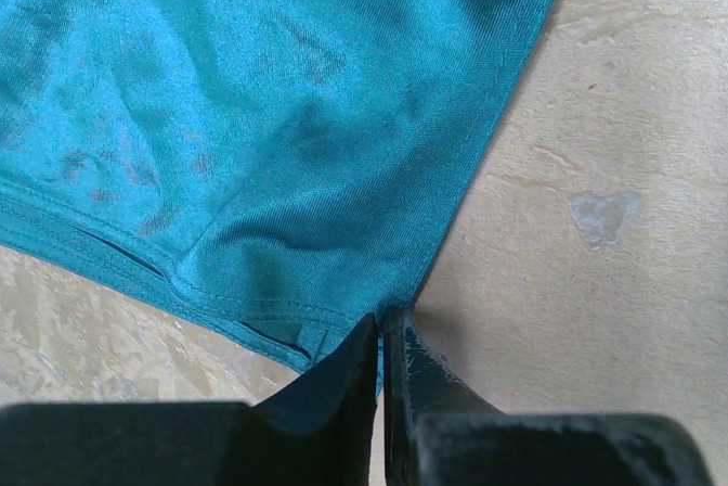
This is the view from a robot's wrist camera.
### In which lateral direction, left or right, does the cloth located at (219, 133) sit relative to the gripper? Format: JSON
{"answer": "left"}

